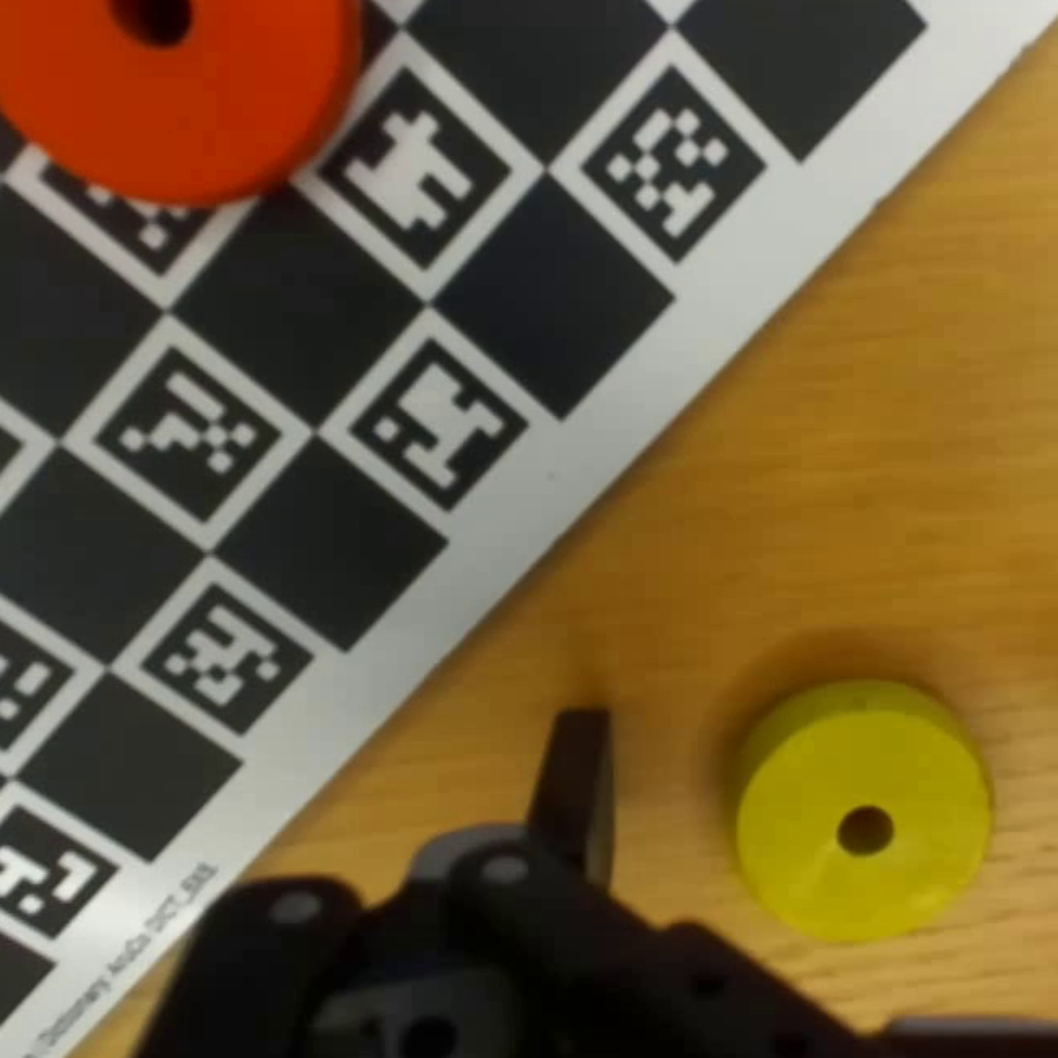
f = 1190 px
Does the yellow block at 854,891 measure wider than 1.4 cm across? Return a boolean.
True
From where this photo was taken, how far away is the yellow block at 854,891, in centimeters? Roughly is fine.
16 cm.
